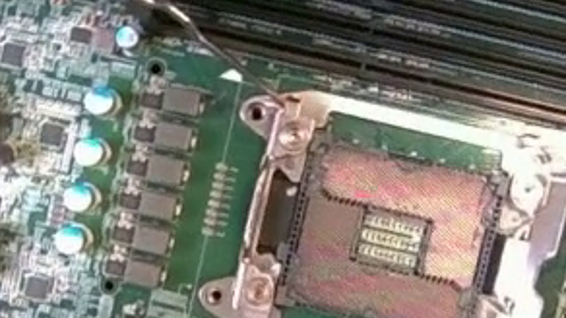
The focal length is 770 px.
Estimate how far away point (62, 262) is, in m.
0.234
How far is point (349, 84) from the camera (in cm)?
22.8
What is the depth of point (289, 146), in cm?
22.3
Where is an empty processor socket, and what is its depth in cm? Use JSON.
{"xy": [392, 233], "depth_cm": 22.9}
